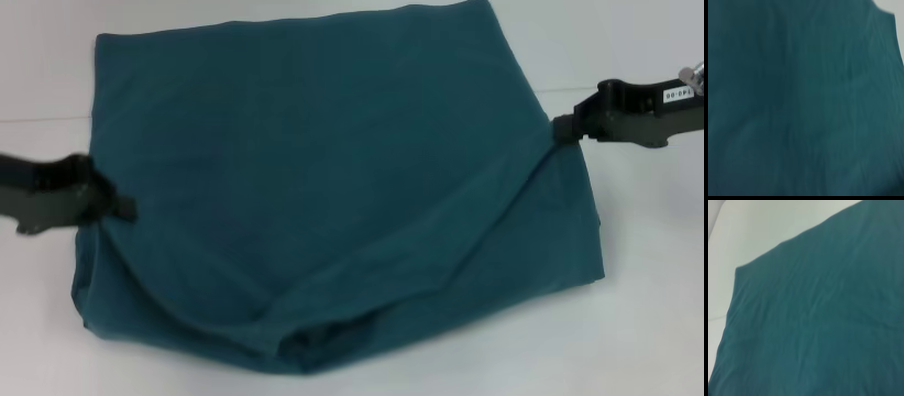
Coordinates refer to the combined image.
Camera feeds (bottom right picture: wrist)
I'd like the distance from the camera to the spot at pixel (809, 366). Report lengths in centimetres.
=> About 40.3 centimetres from the camera.
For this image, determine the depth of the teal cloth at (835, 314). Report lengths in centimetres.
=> 41.9 centimetres from the camera.
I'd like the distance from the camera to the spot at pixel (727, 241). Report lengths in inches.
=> The depth is 35.0 inches.
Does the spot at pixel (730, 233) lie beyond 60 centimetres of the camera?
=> yes
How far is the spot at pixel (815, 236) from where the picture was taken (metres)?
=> 0.559 metres or so.
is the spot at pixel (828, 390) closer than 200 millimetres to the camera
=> no
